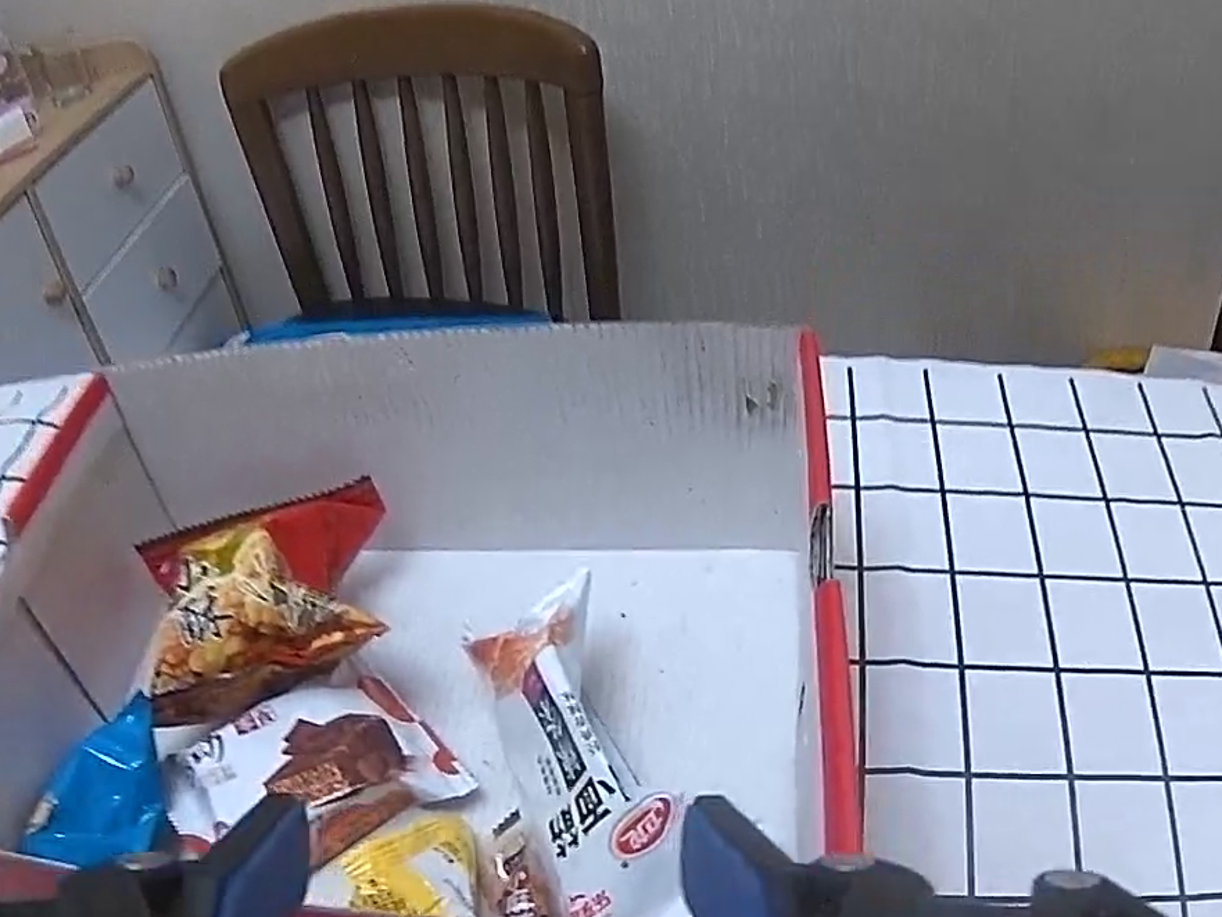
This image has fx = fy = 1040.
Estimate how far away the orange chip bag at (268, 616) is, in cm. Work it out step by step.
Physical span ≈ 6.3 cm
Endpoints: (239, 516), (289, 684)
Apparent span = √((289 - 239)² + (684 - 516)²) = 175 px
Distance from the camera = focal length × physical span / apparent span = 1040 × 6.3 / 175 = 37.4 cm
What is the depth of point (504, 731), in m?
0.331
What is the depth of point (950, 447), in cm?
42.7
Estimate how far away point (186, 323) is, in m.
1.145
